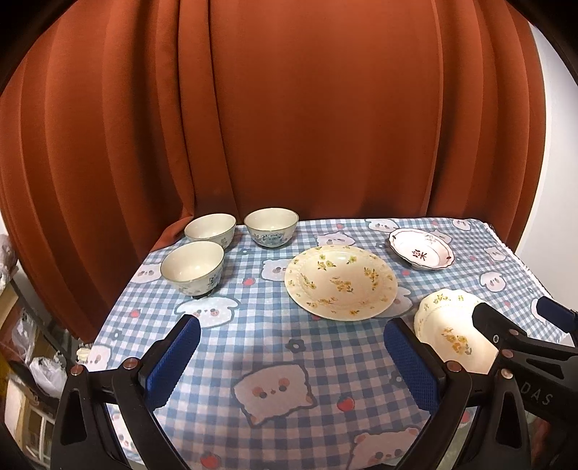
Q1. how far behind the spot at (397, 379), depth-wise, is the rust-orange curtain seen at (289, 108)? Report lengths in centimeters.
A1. 20.1cm

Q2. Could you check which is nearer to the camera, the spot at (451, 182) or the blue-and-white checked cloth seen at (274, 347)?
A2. the blue-and-white checked cloth seen at (274, 347)

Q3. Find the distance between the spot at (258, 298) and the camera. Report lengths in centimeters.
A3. 39.7cm

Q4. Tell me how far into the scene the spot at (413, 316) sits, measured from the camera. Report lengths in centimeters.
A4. 34.5cm

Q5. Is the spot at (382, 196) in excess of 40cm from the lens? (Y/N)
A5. Y

